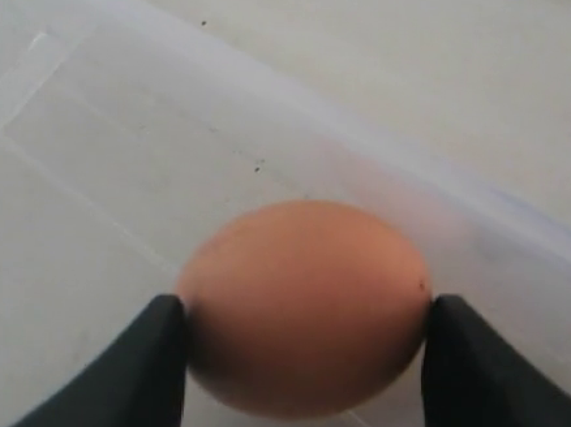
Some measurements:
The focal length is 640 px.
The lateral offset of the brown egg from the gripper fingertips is 0.001 metres left.
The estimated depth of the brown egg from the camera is 0.115 metres.
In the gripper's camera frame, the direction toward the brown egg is up.
